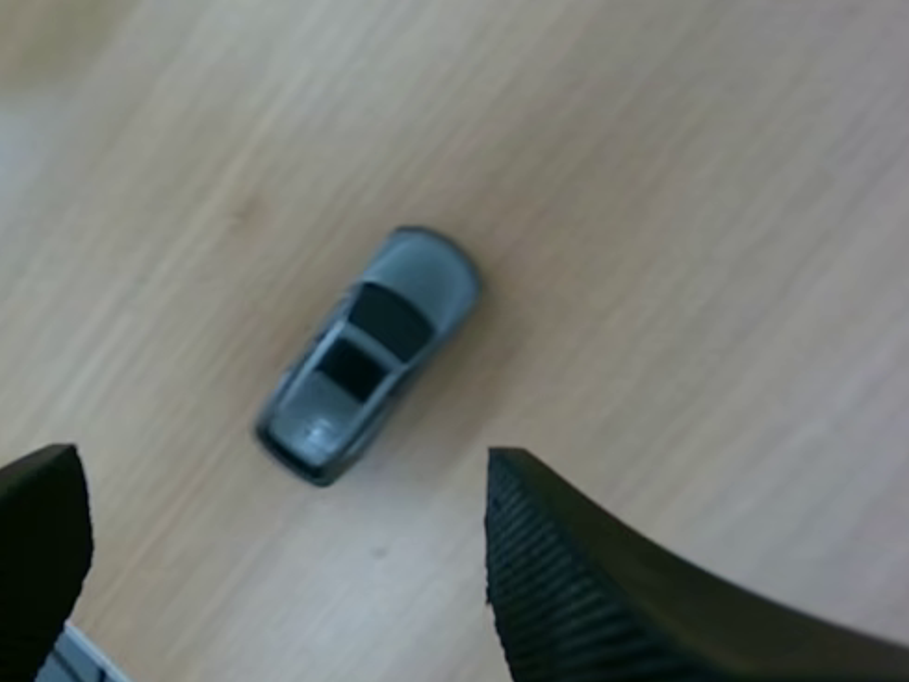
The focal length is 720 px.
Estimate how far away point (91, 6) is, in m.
0.204
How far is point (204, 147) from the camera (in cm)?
19.6
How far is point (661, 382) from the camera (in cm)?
17.3
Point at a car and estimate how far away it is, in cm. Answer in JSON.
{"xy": [420, 288], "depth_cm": 17.1}
